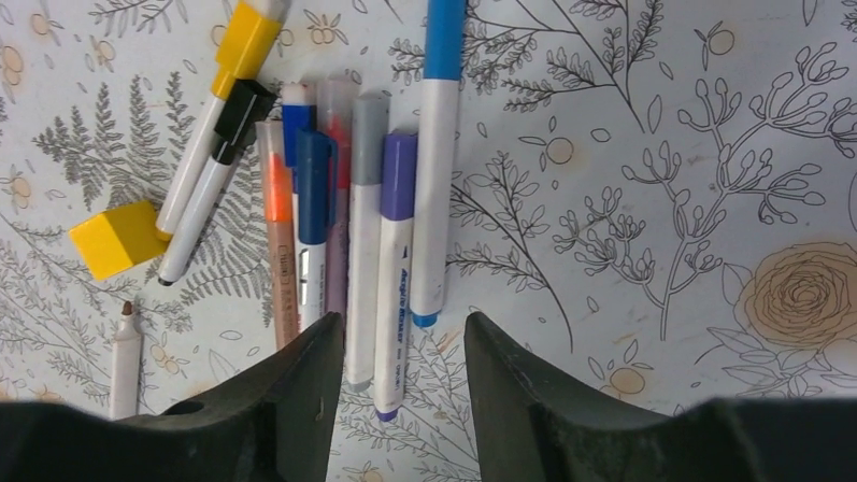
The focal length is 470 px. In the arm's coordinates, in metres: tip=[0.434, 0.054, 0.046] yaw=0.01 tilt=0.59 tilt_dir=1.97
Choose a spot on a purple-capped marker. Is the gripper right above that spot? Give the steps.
Purple-capped marker: pixel (395, 268)
Spot straight below the gripper: (427, 280)
Offset right in the picture ≈ -0.013 m
Offset up in the picture ≈ 0.005 m
Picture right, in the arm's axes = (cos(yaw), sin(yaw)) = (cos(0.01), sin(0.01)) = (1.000, 0.010)
Picture up, in the arm's axes = (-sin(yaw), cos(yaw)) = (-0.010, 1.000)
Move = offset right * picture right + offset up * picture up = -0.013 * (1.000, 0.010) + 0.005 * (-0.010, 1.000) = (-0.013, 0.005) m
New position = tip + move = (0.434, 0.054) + (-0.013, 0.005) = (0.421, 0.059) m
Distance to move = sqrt((-0.013)^2 + 0.005^2) = 0.014 m
Lined up (within 0.02 m)? 0.014 < 0.02, so yes
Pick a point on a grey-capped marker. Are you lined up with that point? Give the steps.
Grey-capped marker: pixel (365, 249)
Spot straight below the gripper: (427, 280)
Offset right in the picture ≈ -0.025 m
Offset up in the picture ≈ 0.012 m
Picture right, in the arm's axes = (cos(yaw), sin(yaw)) = (cos(0.01), sin(0.01)) = (1.000, 0.010)
Picture up, in the arm's axes = (-sin(yaw), cos(yaw)) = (-0.010, 1.000)
Move = offset right * picture right + offset up * picture up = -0.025 * (1.000, 0.010) + 0.012 * (-0.010, 1.000) = (-0.025, 0.012) m
New position = tip + move = (0.434, 0.054) + (-0.025, 0.012) = (0.409, 0.066) m
Distance to move = sqrt((-0.025)^2 + 0.012^2) = 0.028 m
Lined up (within 0.02 m)? 0.028 >= 0.02, so no
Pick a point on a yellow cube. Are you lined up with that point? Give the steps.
Yellow cube: pixel (118, 238)
Spot straight below the gripper: (427, 280)
Offset right in the picture ≈ -0.127 m
Offset up in the picture ≈ 0.015 m
Picture right, in the arm's axes = (cos(yaw), sin(yaw)) = (cos(0.01), sin(0.01)) = (1.000, 0.010)
Picture up, in the arm's axes = (-sin(yaw), cos(yaw)) = (-0.010, 1.000)
Move = offset right * picture right + offset up * picture up = -0.127 * (1.000, 0.010) + 0.015 * (-0.010, 1.000) = (-0.127, 0.014) m
New position = tip + move = (0.434, 0.054) + (-0.127, 0.014) = (0.307, 0.068) m
Distance to move = sqrt((-0.127)^2 + 0.014^2) = 0.128 m
Lined up (within 0.02 m)? 0.128 >= 0.02, so no
